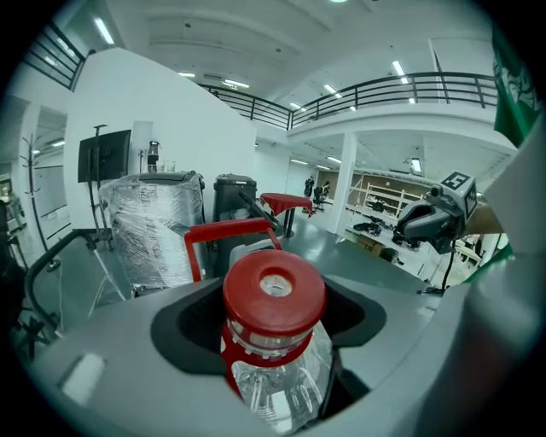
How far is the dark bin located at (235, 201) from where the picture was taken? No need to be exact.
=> roughly 159 cm
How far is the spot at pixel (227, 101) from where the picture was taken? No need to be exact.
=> roughly 273 cm
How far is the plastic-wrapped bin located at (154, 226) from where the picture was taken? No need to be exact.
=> roughly 61 cm
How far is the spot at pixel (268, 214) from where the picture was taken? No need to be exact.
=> roughly 129 cm
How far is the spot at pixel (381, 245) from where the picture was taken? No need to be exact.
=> roughly 208 cm
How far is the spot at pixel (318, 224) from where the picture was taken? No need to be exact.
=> roughly 381 cm
